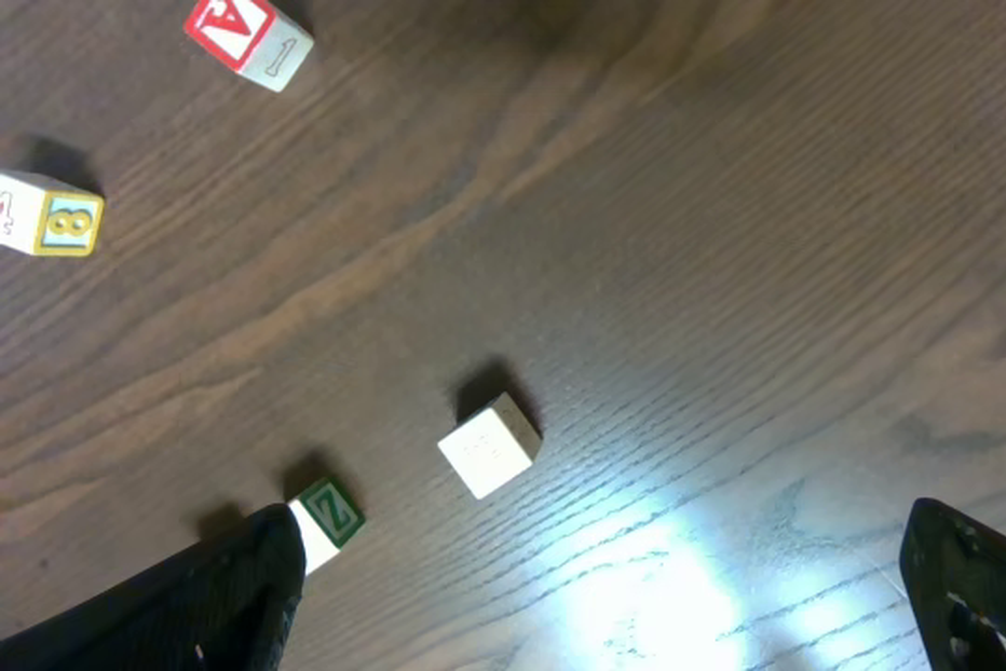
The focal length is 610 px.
**To drag the cream cube seen at (51, 213) toward the centre of the photo, which way should it be pulled, right or left?**
Right.

**In a photo editor, should I drag the block seen at (490, 448) left or right to bring it horizontally closer to the cream cube seen at (51, 213)?**
Left.

